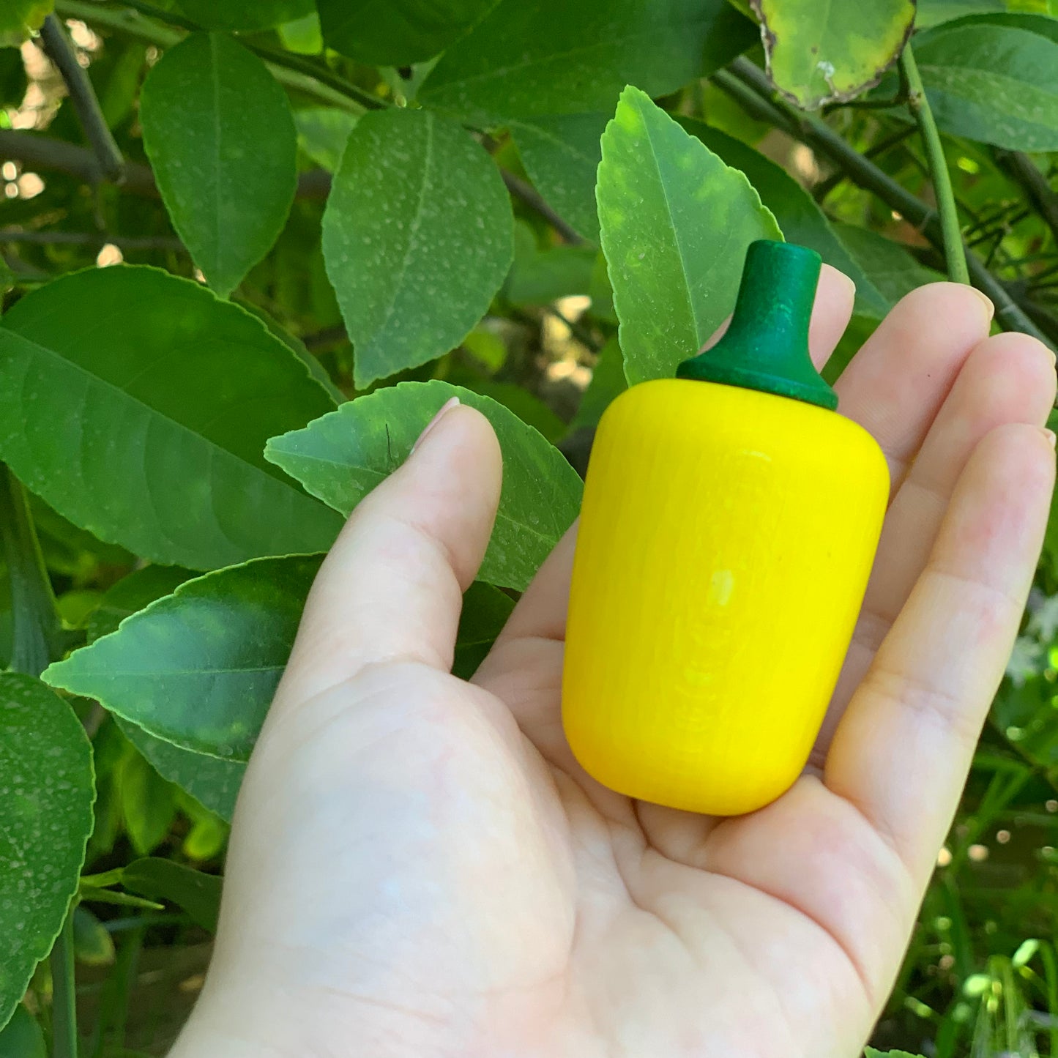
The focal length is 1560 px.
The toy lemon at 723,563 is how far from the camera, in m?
0.21 metres

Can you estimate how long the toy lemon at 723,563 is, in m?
0.08 metres

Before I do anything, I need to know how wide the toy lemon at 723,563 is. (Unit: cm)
4 centimetres

